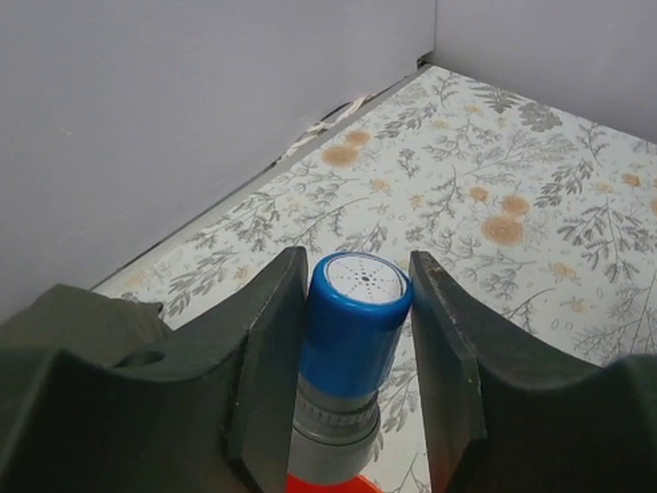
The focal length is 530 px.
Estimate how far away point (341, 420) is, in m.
0.142
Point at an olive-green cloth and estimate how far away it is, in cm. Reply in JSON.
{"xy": [100, 329], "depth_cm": 39.0}
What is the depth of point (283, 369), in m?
0.110
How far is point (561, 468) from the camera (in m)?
0.045
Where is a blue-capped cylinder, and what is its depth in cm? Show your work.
Position in the image: (359, 298)
Edges: (337, 395), (369, 256)
Apparent size = sqrt((369 - 337)^2 + (395 - 256)^2) = 143 px
Actual size: about 3.8 cm
Depth = focal length * actual size / apparent size = 530 * 3.8 / 143 = 14.1 cm
